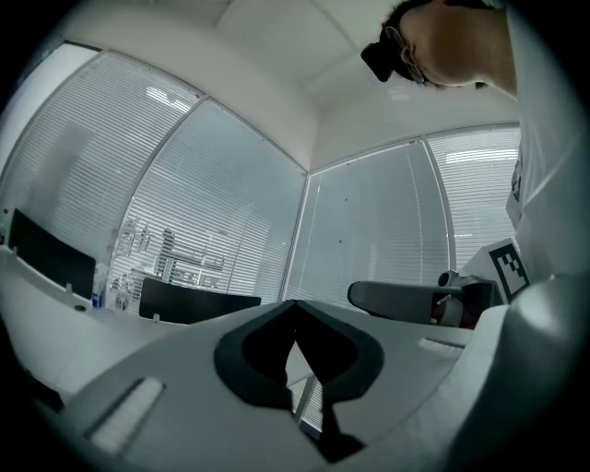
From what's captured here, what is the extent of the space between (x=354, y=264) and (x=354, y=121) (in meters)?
1.485

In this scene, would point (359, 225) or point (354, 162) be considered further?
point (354, 162)

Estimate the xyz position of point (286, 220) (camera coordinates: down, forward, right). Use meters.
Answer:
(-0.124, 1.193, -0.081)

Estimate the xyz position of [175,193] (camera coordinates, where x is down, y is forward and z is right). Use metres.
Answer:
(-0.232, 0.610, -0.661)

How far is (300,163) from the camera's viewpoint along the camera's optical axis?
1320 millimetres

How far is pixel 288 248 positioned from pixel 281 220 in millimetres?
248

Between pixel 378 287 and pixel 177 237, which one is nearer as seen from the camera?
pixel 378 287

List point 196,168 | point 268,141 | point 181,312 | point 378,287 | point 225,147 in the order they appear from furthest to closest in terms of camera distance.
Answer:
point 268,141, point 225,147, point 196,168, point 181,312, point 378,287

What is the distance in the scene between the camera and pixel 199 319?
26.08 inches

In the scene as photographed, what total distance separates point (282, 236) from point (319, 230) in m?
0.310

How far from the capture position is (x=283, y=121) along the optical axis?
3.792 feet

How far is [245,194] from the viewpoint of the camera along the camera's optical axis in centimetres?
92.6

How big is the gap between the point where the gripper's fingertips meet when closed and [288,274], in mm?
1102

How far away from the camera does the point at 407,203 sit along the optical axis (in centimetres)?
69.4

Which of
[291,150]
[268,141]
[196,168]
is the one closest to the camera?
[196,168]

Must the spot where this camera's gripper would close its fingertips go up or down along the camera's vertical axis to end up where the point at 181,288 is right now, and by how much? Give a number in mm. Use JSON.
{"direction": "down", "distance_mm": 237}

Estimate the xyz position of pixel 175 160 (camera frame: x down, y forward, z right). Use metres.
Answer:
(-0.422, 0.587, -0.680)

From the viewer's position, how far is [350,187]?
101.3cm

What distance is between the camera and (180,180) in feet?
2.039

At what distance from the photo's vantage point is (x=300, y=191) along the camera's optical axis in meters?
1.328

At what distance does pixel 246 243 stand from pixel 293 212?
0.527 m

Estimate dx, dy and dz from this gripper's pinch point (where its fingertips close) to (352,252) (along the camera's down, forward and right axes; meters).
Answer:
(0.057, 0.747, 0.360)

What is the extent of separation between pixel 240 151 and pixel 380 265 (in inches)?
46.85

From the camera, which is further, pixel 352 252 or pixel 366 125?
pixel 366 125

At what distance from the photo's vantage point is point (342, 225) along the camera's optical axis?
970 millimetres

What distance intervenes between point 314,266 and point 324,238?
0.230 metres

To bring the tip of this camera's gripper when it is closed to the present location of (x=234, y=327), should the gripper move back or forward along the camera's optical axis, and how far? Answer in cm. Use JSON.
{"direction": "back", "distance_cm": 4.7}
